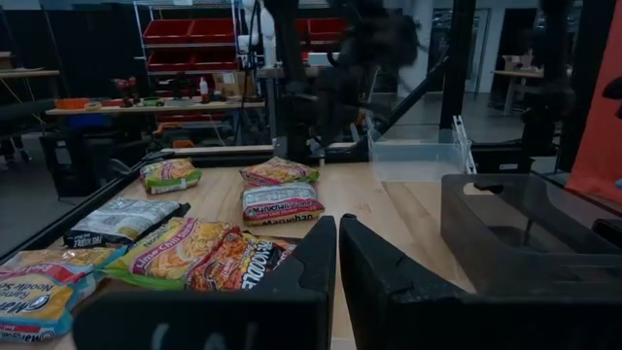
The spot at 549,202 — depth?
43.0 cm
the depth at the spot at 29,163?
352.2 cm
Which is nearest the camera out of the spot at 83,239 and the spot at 364,179?
the spot at 83,239
camera to the spot at 296,219 longer than camera to the spot at 342,184?
nope
how far away is the spot at 346,203 from the camera in this shot
56.3 cm
I need the actual distance from the spot at 296,219 to the spot at 346,203, not the on-screen one.
10.8 cm
Calculate the distance from the spot at 342,184 to the spot at 549,202.
34.4 cm
